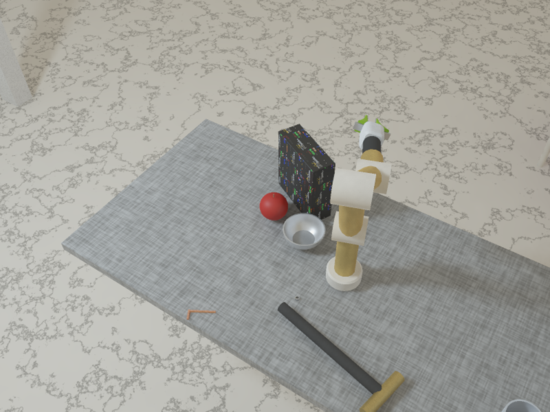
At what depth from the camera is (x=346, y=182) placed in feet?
3.08

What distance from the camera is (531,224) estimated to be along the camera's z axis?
2.37m

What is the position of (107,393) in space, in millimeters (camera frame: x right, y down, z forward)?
(-566, 635, 1882)

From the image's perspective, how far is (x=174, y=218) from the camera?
1.44 m

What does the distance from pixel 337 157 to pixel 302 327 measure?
5.133 ft

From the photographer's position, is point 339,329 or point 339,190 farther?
point 339,329

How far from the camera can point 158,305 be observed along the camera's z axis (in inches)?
50.30

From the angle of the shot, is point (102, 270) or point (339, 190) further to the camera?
point (102, 270)

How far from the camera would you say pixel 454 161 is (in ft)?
8.65

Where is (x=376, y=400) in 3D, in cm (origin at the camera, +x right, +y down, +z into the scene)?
(19.7, 37.9, 108.2)

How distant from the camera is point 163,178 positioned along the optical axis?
1.54 m

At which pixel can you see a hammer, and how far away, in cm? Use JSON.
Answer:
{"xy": [346, 362], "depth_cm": 113.8}

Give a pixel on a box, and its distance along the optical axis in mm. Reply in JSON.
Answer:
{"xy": [305, 172], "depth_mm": 1324}

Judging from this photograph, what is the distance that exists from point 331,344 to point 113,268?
1.810 feet

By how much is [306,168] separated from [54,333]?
4.174 feet

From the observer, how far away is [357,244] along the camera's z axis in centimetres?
116.8

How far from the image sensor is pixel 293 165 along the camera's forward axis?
4.506ft

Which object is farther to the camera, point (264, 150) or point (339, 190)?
point (264, 150)

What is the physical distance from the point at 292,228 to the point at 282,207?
5.7 cm

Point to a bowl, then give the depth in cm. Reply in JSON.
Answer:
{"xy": [304, 231], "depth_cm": 140.2}
